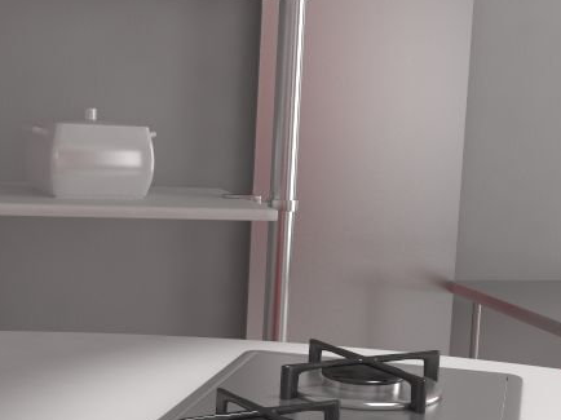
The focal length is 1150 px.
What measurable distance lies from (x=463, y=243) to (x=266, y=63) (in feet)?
2.60

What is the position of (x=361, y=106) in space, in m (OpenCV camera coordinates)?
(0.22, -0.28, 3.07)

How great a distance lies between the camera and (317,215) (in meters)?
3.07

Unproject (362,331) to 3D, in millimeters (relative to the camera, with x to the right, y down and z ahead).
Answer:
(226, 335, 3142)

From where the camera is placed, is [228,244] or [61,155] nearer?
[61,155]

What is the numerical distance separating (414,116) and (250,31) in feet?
1.64

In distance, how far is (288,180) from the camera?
2.75m

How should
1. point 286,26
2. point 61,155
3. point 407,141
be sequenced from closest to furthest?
point 61,155, point 286,26, point 407,141

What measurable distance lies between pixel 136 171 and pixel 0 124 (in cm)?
50

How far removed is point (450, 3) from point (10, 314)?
1423 mm

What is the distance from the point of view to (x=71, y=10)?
2.90 meters

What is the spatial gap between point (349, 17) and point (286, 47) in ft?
1.25

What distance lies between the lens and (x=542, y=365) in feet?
11.2

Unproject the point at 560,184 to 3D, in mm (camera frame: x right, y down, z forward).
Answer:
(828, -77, 3354)

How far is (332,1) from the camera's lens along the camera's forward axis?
3018mm

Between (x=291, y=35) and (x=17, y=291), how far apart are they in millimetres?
950

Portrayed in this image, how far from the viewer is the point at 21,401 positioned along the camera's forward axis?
103cm

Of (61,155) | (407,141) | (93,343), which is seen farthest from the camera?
(407,141)

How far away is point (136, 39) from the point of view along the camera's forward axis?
9.68ft

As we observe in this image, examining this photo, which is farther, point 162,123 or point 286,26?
point 162,123

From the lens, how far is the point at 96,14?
2916 millimetres

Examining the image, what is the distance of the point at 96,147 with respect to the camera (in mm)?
2514

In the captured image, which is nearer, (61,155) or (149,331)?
(61,155)
